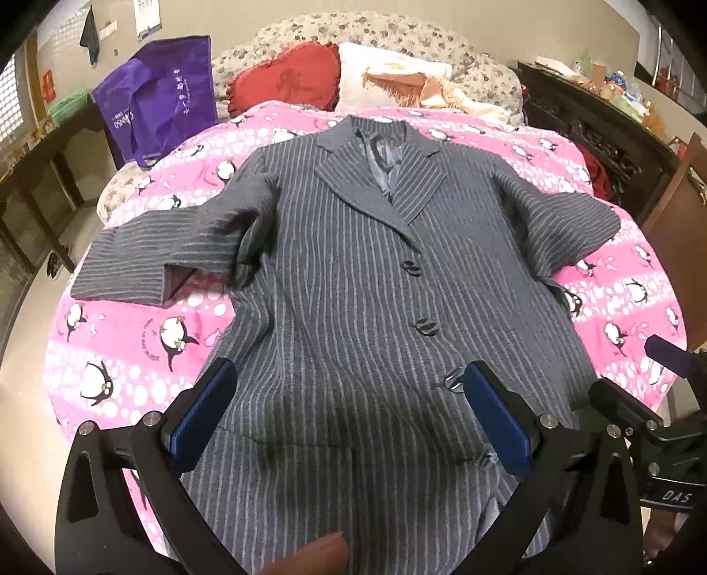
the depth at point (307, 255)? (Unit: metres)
0.28
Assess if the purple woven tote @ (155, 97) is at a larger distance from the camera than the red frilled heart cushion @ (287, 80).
no
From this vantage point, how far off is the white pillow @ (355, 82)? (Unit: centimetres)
68
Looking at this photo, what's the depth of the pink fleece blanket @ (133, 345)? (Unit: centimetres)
21
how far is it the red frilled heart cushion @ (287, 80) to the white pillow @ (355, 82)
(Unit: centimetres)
22
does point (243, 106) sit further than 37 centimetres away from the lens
yes
